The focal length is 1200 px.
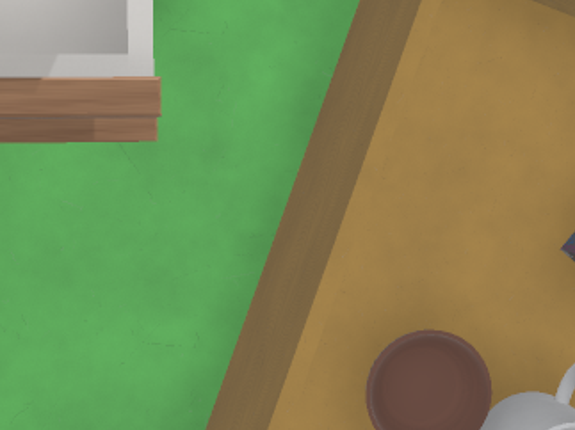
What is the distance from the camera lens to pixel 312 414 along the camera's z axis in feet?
2.735

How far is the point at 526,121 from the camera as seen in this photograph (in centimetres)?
83.6

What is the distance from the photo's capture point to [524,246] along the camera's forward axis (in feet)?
2.765

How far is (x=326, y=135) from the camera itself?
0.753 metres

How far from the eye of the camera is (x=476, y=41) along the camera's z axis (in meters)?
0.828
